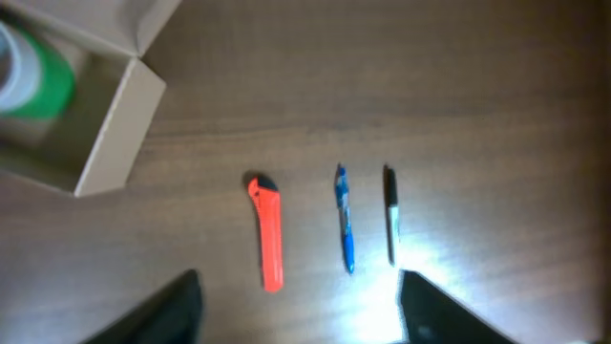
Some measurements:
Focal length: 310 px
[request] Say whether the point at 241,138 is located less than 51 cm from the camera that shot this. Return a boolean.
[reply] true
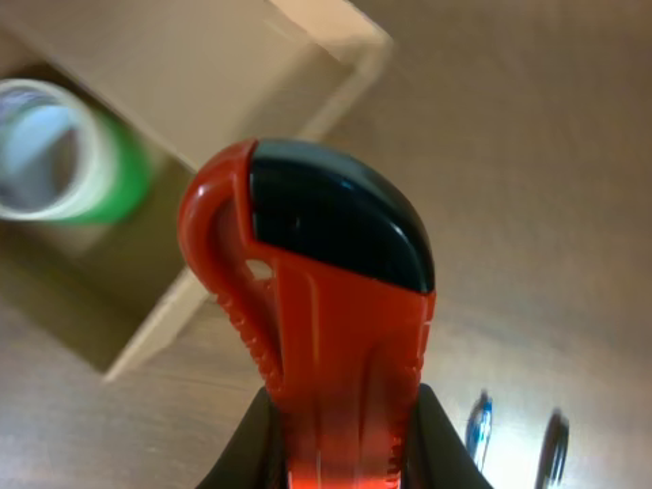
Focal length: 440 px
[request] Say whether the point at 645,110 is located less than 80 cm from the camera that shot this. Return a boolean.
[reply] true
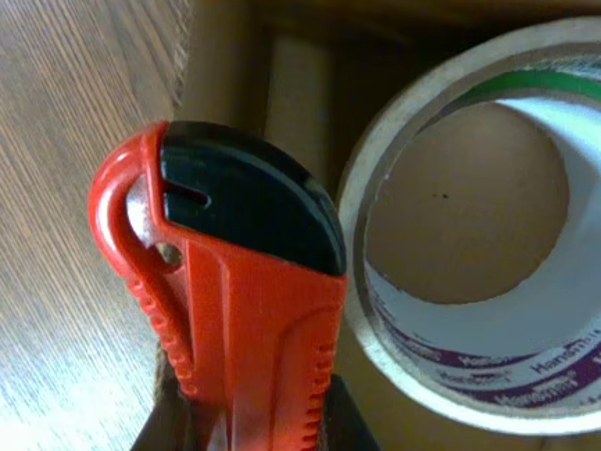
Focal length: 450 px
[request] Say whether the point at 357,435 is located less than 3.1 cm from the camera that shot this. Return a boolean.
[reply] false
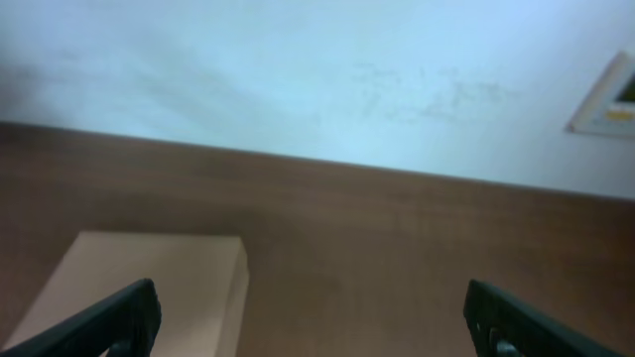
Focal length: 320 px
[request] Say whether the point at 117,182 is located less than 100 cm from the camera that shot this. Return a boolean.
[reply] true
